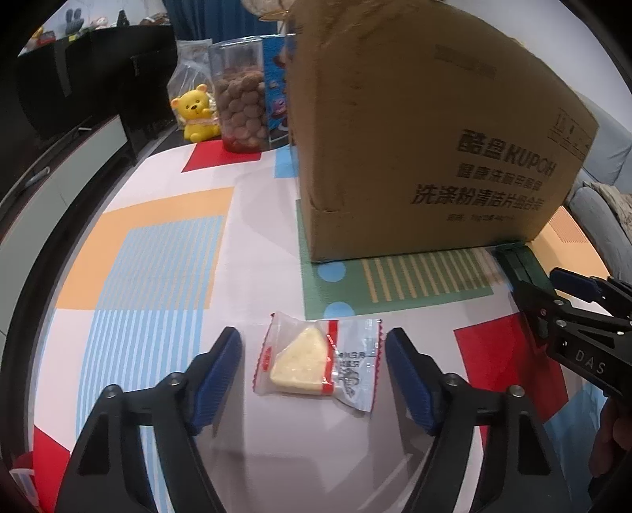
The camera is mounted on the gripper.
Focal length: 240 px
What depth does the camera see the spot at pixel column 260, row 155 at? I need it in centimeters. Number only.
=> 25.0
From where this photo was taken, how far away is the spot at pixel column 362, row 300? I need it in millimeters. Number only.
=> 137
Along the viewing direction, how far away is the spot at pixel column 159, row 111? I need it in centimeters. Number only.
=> 129.7
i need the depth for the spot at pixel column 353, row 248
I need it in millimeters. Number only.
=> 142
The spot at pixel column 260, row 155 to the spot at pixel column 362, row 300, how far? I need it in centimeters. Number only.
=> 20.6
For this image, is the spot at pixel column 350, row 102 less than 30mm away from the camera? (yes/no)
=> No
